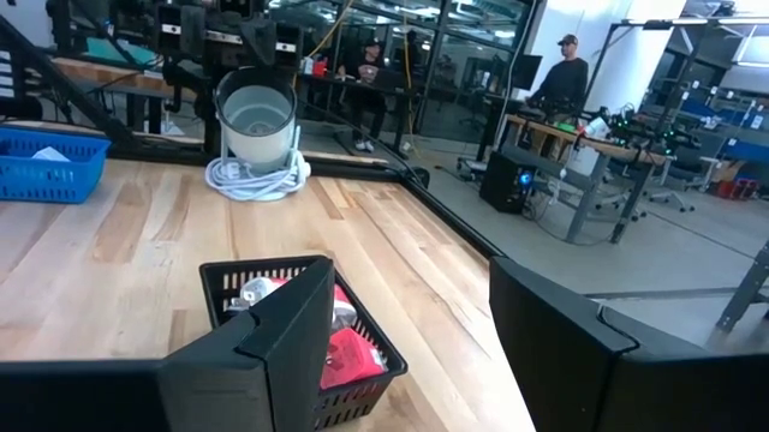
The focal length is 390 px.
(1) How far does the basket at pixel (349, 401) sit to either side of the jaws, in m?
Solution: Just about 0.033 m left.
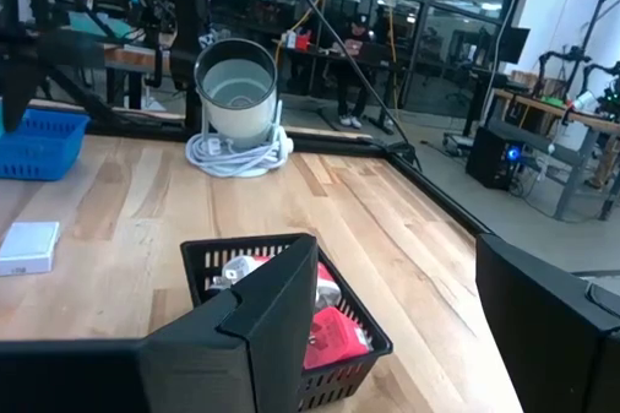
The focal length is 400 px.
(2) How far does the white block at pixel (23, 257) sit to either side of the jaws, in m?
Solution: Just about 0.291 m left.
